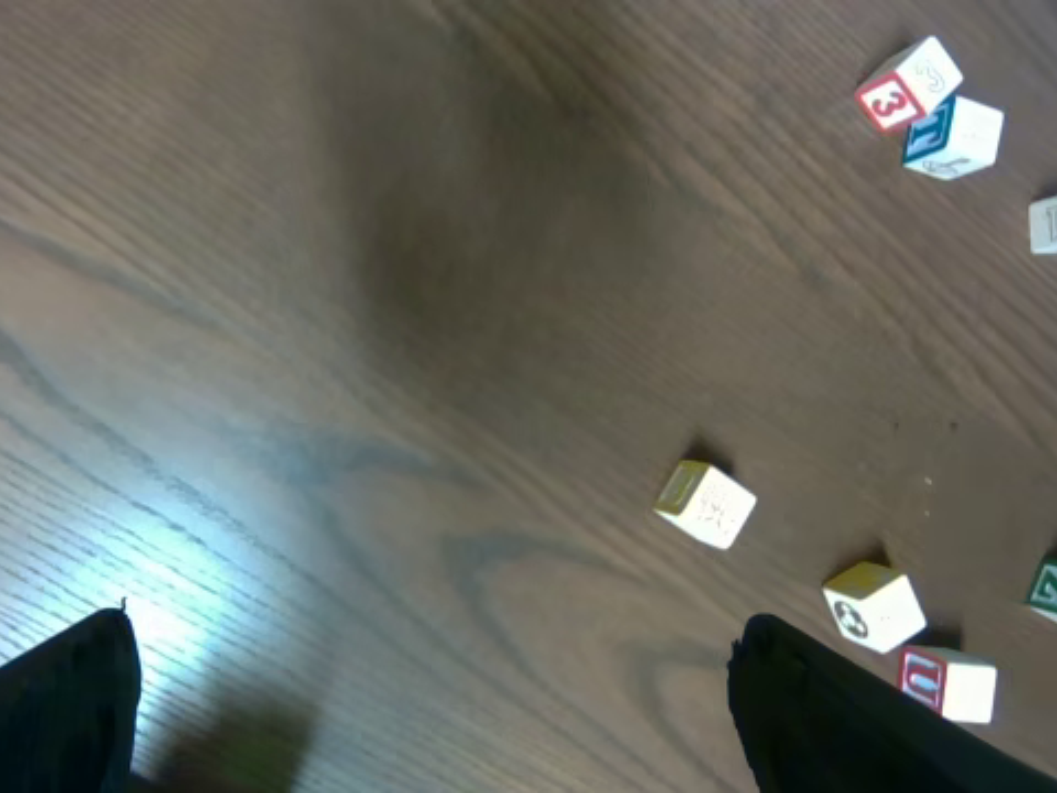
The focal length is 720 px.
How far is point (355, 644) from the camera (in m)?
0.339
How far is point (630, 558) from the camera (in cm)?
36.4
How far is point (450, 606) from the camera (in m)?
0.347
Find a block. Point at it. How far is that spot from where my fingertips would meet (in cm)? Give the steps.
Where the fingertips would meet: pixel (429, 652), depth ≈ 9.5 cm
Block: pixel (868, 595), depth ≈ 35.9 cm
Forward = object depth - fingertip depth = 35.9 - 9.5 = 26.4 cm
Right of the fingertips ≈ 22.0 cm
Down from the fingertips ≈ 6.6 cm
Straight-line distance = √(forward² + right² + down²) = √(26.4² + 22.0² + 6.6²) = 35.0 cm
